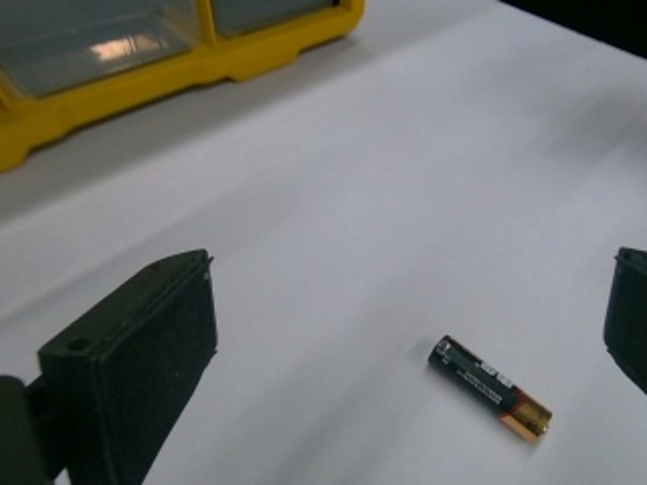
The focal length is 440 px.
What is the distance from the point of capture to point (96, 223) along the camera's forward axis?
0.736 feet

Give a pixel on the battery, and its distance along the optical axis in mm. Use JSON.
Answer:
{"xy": [490, 386], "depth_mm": 165}

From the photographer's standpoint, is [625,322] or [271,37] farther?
[271,37]

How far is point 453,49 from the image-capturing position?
1.204ft

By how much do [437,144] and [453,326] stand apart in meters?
0.133

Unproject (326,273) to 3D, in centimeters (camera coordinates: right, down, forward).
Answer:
(0.2, 1.5, 20.9)

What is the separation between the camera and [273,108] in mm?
295

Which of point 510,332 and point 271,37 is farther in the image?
point 271,37

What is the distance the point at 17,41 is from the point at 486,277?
0.258m

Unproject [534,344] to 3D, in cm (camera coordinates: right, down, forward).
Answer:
(9.5, 4.6, 18.8)

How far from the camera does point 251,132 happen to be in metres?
0.277

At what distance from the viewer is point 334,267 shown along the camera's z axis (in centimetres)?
21.2

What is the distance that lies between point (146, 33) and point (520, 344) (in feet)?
0.876

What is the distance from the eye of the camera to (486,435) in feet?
0.534

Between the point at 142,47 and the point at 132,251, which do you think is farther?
the point at 142,47

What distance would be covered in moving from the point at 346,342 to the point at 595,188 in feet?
0.623

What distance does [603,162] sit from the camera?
10.80 inches

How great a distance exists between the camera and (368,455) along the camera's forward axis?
0.157 meters
